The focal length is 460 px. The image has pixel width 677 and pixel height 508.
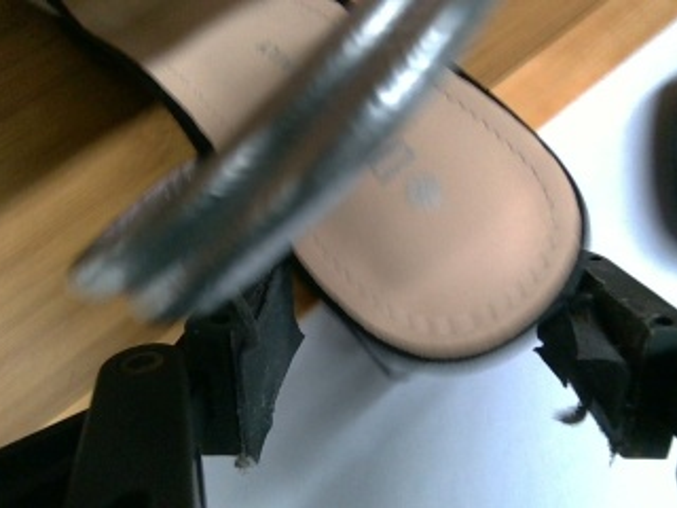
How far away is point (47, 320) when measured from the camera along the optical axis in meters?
0.139

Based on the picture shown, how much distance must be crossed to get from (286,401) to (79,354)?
0.060 m

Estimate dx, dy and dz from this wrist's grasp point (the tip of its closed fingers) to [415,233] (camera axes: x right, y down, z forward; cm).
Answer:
(-0.6, -1.1, -3.0)

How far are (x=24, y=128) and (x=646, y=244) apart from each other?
20.3cm

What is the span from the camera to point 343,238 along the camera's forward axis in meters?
0.085

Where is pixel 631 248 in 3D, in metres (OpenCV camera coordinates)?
(0.097, -0.002, 0.143)

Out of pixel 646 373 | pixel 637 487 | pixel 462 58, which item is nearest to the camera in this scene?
pixel 646 373

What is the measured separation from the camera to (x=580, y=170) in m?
0.149

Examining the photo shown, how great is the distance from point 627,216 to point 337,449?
12.0 centimetres

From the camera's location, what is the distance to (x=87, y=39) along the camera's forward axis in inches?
5.98

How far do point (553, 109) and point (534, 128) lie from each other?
0.011 metres

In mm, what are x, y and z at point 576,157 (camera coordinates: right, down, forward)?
(81, -33, 149)

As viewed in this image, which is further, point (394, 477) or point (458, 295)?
point (394, 477)

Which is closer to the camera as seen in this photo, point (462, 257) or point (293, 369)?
point (462, 257)

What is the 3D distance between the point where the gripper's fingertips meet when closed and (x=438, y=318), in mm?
35

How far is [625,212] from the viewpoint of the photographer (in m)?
0.146

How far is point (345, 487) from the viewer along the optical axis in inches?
5.23

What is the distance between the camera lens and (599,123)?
0.152m

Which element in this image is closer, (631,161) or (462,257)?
(462,257)

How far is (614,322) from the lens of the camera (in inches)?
2.89

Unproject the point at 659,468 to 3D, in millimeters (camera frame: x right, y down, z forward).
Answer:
(96, 64, 128)

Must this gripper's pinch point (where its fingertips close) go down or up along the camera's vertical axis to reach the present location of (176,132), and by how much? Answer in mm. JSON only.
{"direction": "up", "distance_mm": 46}

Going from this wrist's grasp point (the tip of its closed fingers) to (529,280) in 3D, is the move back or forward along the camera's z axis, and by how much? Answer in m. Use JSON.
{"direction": "back", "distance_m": 0.036}

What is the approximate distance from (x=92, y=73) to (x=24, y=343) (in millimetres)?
86

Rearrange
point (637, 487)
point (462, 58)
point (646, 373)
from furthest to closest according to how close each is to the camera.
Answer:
point (462, 58), point (637, 487), point (646, 373)

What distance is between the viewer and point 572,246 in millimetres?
77

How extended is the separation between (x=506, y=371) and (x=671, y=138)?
101 millimetres
